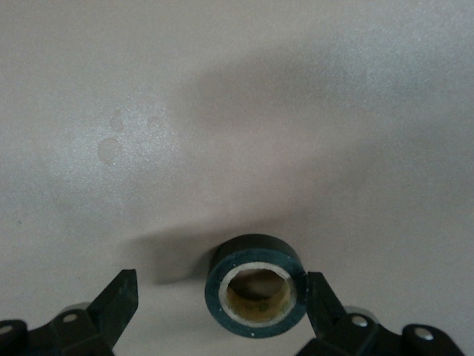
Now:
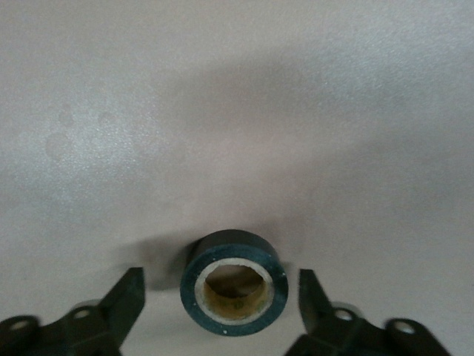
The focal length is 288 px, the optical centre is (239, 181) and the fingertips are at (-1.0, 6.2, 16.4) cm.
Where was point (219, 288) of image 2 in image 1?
[243, 291]
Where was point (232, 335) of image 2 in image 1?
[259, 337]
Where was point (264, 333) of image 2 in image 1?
[291, 333]
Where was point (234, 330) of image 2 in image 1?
[261, 332]
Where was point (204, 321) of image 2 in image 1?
[231, 325]
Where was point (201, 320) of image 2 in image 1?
[227, 325]
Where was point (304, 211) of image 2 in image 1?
[320, 207]
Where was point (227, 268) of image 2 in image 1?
[248, 272]
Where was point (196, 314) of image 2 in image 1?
[223, 318]
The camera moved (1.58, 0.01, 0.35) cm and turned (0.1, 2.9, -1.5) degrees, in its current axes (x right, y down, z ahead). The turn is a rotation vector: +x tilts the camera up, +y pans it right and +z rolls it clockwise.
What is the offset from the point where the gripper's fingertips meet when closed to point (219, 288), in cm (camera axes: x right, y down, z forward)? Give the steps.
Match in image 1: (243, 291)
Lens distortion: small
Without the rotation = (243, 291) rotated by (-0.1, -2.9, 1.5) degrees = (226, 292)
Shift in x = 226 - 219 = 7 px, too small to triangulate
Depth by eye ≈ 15.9 cm
Right of the camera = (x - centre x) * depth / focal length = (219 - 239) * 15.9 / 288 = -1.1 cm
Down from the camera = (y - centre y) * depth / focal length = (288 - 181) * 15.9 / 288 = 5.9 cm
Offset = (right, down, depth) - fingertips = (-1.1, 5.9, 15.9) - (-1.0, 6.2, 16.4) = (-0.1, -0.3, -0.5) cm
Is that point where the fingertips would close? yes
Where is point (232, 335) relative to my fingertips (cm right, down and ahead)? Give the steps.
Match in image 1: (259, 337)
Lens distortion: small
Without the rotation = (259, 337) rotated by (-0.1, -2.9, 1.5) degrees = (240, 338)
Shift in x = 240 - 232 = 8 px, too small to triangulate
Depth by eye ≈ 14.8 cm
Right of the camera = (x - centre x) * depth / focal length = (232 - 239) * 14.8 / 288 = -0.4 cm
Down from the camera = (y - centre y) * depth / focal length = (335 - 181) * 14.8 / 288 = 7.9 cm
Offset = (right, down, depth) - fingertips = (-0.4, 7.9, 14.8) - (-1.0, 6.2, 16.4) = (0.6, 1.7, -1.6) cm
Is that point where the fingertips would close? maybe
